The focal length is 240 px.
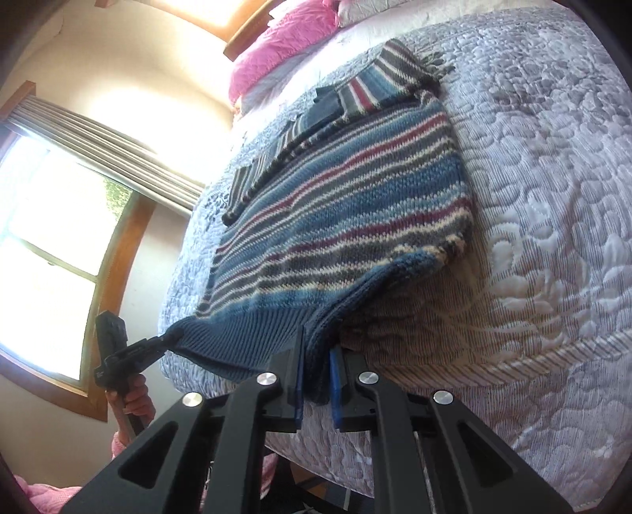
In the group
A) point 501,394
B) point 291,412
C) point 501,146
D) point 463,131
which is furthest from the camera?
point 463,131

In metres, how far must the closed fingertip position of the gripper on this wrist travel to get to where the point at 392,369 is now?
0.07

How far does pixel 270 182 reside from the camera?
1.429 feet

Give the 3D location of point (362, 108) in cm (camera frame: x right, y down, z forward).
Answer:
(6.6, -23.2, 28.8)

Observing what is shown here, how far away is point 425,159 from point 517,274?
4.95 inches

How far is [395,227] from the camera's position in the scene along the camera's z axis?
19.0cm

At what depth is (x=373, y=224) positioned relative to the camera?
21.1 centimetres

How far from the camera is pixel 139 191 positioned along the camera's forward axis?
114.0cm

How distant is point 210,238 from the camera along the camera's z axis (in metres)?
0.61

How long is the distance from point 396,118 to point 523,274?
0.757 ft

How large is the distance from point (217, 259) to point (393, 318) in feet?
1.41

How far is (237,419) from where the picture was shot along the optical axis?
57 millimetres

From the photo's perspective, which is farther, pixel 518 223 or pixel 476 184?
pixel 476 184

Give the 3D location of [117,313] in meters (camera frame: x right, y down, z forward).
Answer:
(-1.159, 0.257, 1.049)

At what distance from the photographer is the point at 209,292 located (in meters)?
0.47

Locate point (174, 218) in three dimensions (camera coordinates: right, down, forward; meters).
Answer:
(-0.948, -0.345, 1.397)

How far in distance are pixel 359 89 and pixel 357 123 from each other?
0.337 feet

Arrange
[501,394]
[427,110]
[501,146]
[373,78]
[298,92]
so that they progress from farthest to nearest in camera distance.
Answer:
1. [298,92]
2. [373,78]
3. [427,110]
4. [501,146]
5. [501,394]

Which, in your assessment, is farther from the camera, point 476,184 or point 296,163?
point 296,163

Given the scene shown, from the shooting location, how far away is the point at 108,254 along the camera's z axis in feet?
3.48

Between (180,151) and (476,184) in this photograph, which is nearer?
(476,184)

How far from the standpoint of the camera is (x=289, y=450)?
0.720 ft

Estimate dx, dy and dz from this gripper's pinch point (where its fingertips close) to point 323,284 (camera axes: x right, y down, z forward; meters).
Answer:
(0.006, -0.022, 0.113)

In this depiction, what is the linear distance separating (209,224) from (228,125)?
179.9 centimetres

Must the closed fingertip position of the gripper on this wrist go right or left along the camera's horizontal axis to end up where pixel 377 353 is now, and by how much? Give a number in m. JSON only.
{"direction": "right", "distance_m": 0.046}

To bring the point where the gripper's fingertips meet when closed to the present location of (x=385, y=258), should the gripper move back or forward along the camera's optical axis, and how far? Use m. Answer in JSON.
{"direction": "forward", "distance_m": 0.063}

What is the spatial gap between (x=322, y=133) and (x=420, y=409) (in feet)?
1.22
